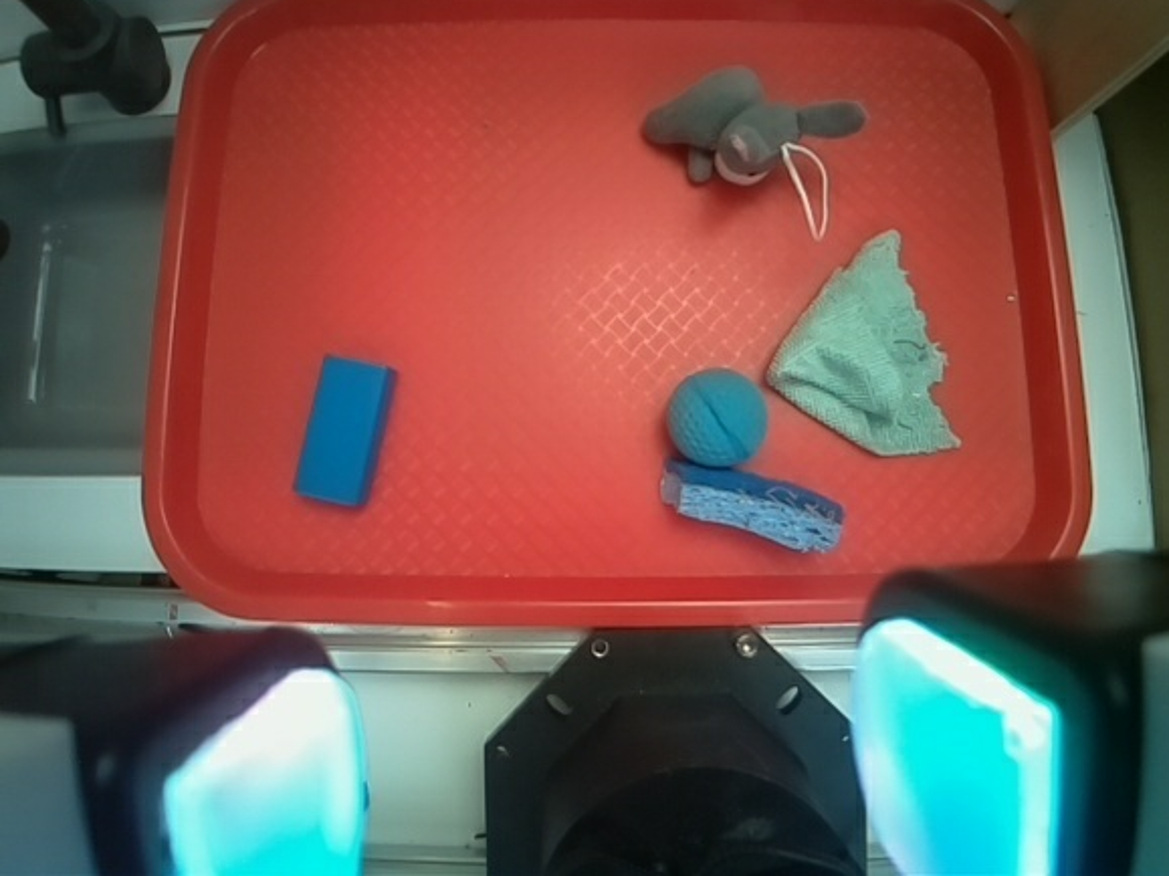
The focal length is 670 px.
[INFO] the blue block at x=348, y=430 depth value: 284 mm
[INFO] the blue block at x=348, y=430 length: 62 mm
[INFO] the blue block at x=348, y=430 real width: 32 mm
